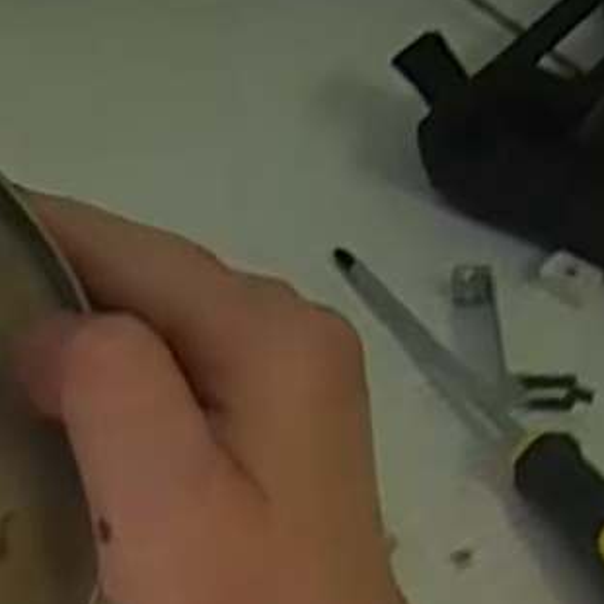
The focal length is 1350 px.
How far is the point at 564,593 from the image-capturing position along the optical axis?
14.93 inches

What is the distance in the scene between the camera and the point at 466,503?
1.334 feet

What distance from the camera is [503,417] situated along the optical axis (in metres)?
0.424

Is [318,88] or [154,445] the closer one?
[154,445]

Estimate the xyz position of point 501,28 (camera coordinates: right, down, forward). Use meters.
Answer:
(0.085, -0.116, 0.580)

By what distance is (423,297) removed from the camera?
0.475 metres

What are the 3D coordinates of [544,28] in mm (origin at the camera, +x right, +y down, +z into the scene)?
(100, -112, 560)

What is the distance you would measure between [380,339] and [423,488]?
0.066 meters

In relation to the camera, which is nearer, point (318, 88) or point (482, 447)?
point (482, 447)

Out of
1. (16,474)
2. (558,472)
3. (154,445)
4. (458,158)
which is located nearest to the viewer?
(154,445)

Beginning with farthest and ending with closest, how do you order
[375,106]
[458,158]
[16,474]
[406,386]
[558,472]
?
[375,106]
[458,158]
[406,386]
[558,472]
[16,474]

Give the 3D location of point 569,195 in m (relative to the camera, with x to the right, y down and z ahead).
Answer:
(0.097, -0.039, 0.490)

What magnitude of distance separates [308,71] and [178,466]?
1.251ft

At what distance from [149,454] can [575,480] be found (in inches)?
8.24

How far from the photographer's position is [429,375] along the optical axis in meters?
0.444

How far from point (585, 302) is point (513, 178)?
58mm

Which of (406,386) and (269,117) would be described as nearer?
(406,386)

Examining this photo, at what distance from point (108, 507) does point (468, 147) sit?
1.029 ft

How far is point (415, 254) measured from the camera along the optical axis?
1.616 ft

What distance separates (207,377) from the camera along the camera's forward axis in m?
0.239

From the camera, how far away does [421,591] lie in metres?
0.388

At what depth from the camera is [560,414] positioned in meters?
0.431

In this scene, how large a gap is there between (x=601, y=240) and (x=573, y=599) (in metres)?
0.152
